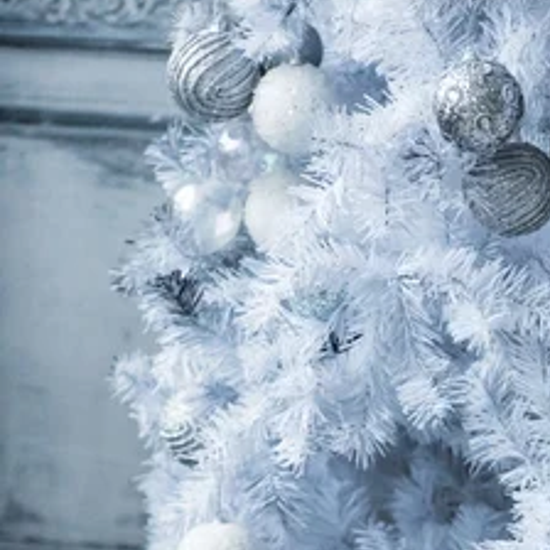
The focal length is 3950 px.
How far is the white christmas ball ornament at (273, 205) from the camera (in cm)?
291.9
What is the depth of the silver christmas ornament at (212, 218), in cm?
298.5
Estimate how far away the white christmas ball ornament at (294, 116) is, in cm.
286.1
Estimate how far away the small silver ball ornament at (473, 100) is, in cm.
263.4
